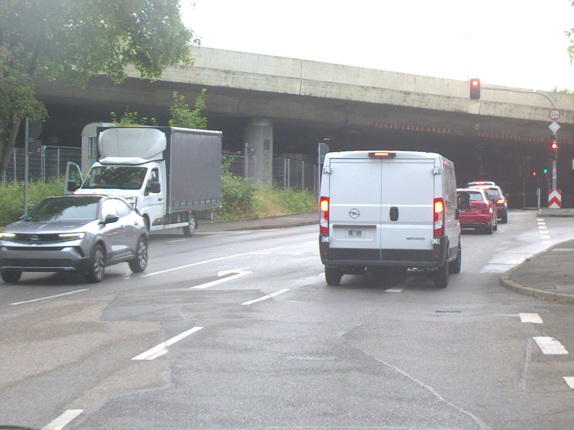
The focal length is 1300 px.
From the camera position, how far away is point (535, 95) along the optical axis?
73988 millimetres

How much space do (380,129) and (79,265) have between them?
5203 centimetres

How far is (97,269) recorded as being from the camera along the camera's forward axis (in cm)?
2259

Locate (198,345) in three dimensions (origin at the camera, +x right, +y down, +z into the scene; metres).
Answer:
(-0.92, 1.36, 13.52)

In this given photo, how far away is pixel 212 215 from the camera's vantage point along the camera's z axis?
41.8 metres

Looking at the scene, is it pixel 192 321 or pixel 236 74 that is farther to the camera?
pixel 236 74

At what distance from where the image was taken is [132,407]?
9.48 metres

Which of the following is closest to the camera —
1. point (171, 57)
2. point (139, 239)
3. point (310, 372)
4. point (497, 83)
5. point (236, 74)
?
point (310, 372)

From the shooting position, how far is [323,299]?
19390mm

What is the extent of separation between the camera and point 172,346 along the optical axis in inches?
529

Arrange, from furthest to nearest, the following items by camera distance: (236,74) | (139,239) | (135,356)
(236,74) → (139,239) → (135,356)

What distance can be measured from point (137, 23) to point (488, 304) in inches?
691

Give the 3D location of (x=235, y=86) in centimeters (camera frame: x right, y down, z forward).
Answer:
(-244, -602, 6128)

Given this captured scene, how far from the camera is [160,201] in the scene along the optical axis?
35.9 m

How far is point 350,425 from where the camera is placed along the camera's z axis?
8819 mm

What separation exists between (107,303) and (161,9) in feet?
56.0

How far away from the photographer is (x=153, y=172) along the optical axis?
36.9m

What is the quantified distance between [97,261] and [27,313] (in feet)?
19.1

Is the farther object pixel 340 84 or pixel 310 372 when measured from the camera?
pixel 340 84

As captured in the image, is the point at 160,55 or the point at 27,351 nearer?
the point at 27,351

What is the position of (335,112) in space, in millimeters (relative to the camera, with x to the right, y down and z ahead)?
(2548, -5363, 68432)

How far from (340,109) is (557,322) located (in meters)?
53.1

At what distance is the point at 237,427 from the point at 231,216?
3910 centimetres
